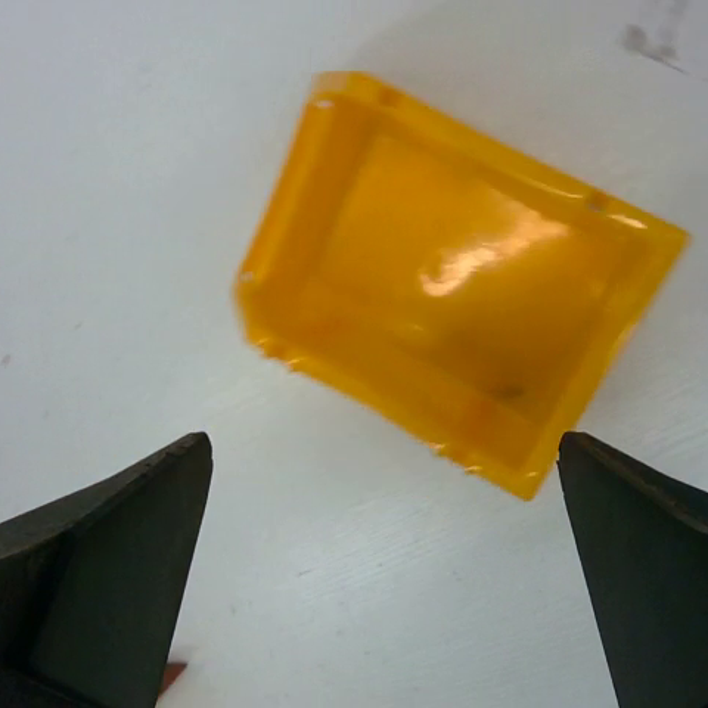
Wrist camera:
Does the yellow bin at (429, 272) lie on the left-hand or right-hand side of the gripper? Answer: Right
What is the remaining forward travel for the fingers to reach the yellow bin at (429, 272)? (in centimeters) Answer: Approx. 15.0 centimeters
